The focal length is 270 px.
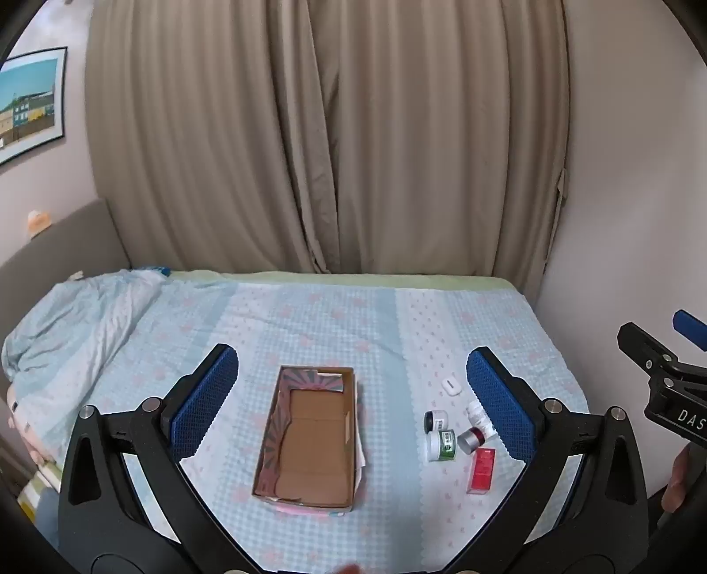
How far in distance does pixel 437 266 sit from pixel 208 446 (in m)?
0.974

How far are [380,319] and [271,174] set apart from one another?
61.7 centimetres

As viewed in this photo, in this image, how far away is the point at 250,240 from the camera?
3.314 feet

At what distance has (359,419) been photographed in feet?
1.954

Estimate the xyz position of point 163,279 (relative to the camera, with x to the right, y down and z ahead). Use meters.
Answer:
(-0.857, 0.015, 1.014)

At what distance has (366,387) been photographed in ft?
2.208

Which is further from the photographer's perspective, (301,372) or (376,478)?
(301,372)

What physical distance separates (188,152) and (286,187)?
1.440 ft

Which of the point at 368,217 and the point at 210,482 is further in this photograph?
the point at 368,217

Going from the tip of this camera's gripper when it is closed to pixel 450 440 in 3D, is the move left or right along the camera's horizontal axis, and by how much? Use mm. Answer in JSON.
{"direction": "right", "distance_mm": 215}

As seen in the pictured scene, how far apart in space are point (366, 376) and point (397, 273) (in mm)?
482

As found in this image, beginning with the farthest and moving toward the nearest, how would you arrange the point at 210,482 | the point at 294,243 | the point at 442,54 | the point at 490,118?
the point at 294,243 > the point at 490,118 > the point at 442,54 > the point at 210,482

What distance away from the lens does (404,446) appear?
0.528 metres

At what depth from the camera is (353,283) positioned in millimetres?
1052

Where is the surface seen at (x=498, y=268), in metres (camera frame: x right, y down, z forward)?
(0.622, -0.033, 1.061)

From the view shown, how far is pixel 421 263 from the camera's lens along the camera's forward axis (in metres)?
1.030

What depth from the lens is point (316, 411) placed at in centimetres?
60.3

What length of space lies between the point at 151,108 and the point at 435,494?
1.521 metres

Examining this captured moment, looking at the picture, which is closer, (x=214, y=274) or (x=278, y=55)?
(x=278, y=55)

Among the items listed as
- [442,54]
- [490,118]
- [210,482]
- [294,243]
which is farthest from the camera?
[294,243]

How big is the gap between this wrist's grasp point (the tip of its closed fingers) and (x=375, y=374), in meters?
0.627

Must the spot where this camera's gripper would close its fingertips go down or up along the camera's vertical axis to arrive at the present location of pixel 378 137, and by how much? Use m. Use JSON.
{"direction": "up", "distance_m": 0.498}

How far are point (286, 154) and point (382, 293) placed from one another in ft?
1.961

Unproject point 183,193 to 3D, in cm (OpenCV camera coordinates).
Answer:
(-68.9, -33.5, 91.3)

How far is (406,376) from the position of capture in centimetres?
69.5

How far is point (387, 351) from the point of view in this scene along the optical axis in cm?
77.5

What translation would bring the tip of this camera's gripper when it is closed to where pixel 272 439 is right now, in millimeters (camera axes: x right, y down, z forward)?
(-168, 305, 344)
